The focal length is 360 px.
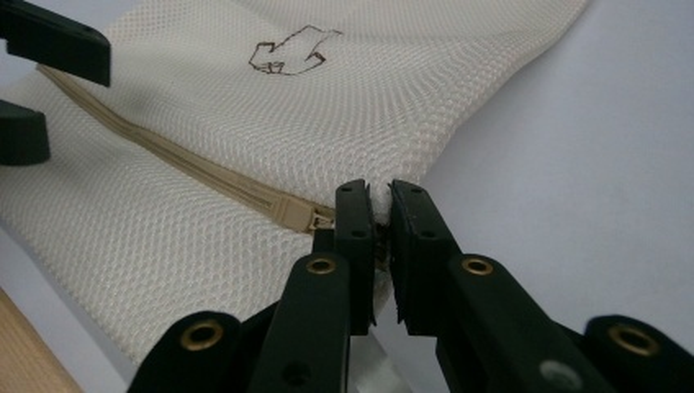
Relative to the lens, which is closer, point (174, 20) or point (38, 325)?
point (38, 325)

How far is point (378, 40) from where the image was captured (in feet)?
0.77

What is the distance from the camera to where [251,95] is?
0.20m

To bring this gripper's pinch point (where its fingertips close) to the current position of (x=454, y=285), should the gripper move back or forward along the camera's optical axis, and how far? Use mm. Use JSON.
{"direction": "back", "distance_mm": 47}

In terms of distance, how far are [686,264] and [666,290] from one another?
0.02 metres

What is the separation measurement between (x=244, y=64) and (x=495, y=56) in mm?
156

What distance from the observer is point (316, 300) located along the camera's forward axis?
0.06 metres

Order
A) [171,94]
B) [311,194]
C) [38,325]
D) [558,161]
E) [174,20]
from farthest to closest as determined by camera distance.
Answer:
[174,20]
[171,94]
[558,161]
[38,325]
[311,194]

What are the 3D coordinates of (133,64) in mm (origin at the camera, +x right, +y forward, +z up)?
(-145, 241, 90)

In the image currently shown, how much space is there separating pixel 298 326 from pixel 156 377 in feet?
0.07

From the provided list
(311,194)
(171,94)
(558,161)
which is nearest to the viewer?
(311,194)

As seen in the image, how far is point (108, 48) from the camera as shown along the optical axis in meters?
0.15

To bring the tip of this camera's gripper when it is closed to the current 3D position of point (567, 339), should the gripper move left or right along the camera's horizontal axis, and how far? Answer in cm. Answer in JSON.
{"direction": "right", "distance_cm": 2.2}

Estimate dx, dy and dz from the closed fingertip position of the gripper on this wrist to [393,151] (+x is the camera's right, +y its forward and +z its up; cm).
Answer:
(0.7, 0.7, 2.2)

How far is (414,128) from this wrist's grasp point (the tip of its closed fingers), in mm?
42

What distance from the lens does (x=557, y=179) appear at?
167 mm

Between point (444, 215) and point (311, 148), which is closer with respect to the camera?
point (311, 148)

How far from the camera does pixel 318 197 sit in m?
0.12

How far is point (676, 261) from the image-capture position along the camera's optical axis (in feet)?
0.46

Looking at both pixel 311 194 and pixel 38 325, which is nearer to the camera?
pixel 311 194

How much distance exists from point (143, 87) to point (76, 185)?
0.252 ft

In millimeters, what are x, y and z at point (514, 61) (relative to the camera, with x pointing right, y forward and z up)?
(86, 180, 69)

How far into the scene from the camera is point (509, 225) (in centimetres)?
15.4

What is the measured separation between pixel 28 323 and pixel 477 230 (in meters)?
0.19

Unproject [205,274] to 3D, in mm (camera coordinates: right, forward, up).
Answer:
(-46, 115, -25)

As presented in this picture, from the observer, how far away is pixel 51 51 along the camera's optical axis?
147 mm

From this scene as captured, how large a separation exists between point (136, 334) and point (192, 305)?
0.065 ft
